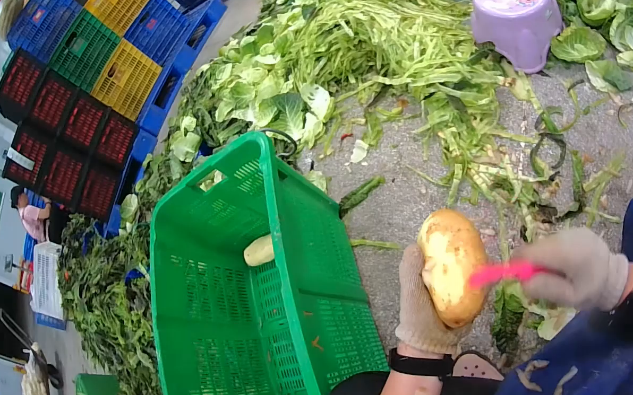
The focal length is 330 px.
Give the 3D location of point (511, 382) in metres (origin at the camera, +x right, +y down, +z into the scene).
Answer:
(0.267, 0.287, 0.362)

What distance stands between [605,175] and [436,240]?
597 millimetres

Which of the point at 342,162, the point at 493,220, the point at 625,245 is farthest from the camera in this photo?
the point at 342,162

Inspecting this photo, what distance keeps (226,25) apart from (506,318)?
2386 millimetres

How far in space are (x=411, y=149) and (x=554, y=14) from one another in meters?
0.586

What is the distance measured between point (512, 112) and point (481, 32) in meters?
0.251

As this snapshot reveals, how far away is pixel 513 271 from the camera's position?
0.262 m

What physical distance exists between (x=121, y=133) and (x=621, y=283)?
2256mm

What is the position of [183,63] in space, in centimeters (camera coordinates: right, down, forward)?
(-99.7, -91.8, 208.4)

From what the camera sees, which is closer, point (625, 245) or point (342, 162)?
point (625, 245)

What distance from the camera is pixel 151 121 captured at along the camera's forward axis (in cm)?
195.8

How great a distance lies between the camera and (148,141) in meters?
1.936

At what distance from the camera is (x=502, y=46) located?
71.8cm

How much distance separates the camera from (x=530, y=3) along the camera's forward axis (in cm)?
58.9

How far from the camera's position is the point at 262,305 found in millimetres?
1017

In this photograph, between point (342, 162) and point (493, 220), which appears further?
point (342, 162)

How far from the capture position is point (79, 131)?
154.9 cm

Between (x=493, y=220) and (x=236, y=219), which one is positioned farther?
(x=236, y=219)

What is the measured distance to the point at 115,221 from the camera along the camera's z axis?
1.818 m

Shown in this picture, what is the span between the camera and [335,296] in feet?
2.170

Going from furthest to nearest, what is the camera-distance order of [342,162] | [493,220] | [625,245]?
1. [342,162]
2. [493,220]
3. [625,245]

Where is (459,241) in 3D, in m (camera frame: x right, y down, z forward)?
(0.141, 0.047, 0.303)

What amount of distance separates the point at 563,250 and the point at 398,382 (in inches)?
8.73
